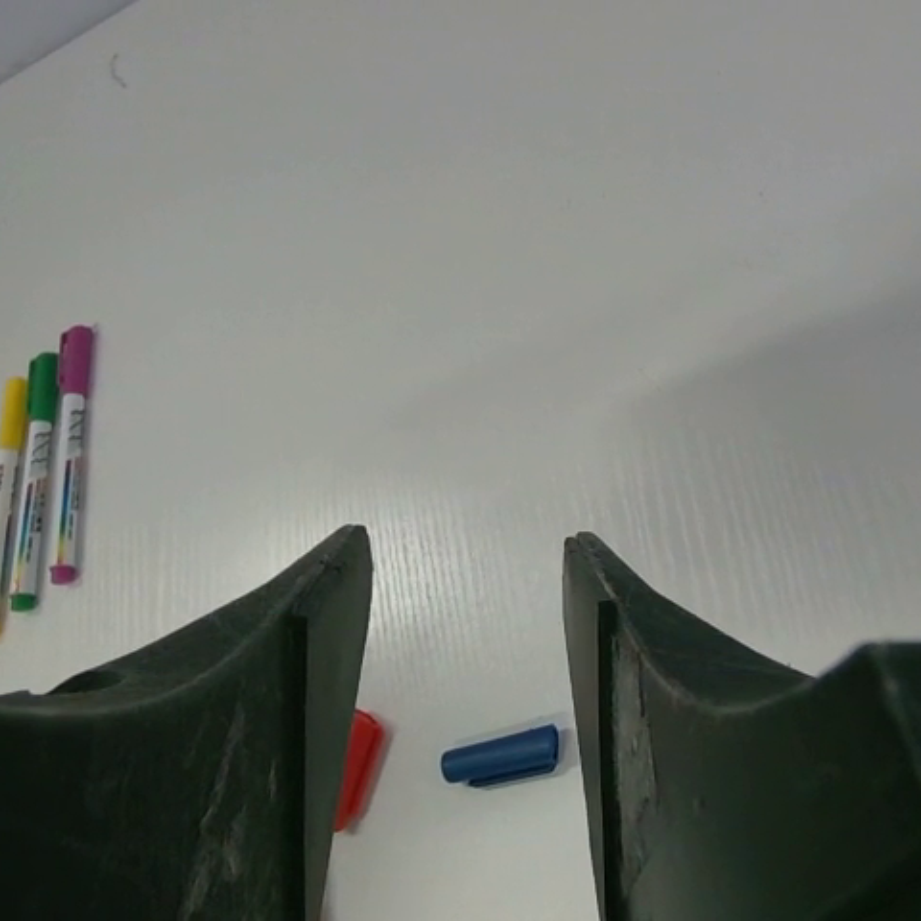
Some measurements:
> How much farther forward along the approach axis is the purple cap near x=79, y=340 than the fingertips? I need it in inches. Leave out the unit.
8.7
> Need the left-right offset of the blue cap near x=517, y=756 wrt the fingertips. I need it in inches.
0.4 to the right
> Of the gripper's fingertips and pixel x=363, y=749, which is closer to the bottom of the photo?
pixel x=363, y=749
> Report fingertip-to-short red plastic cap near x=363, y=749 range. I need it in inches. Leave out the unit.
6.2
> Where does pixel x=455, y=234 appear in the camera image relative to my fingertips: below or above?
above
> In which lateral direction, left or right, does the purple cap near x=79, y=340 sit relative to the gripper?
left
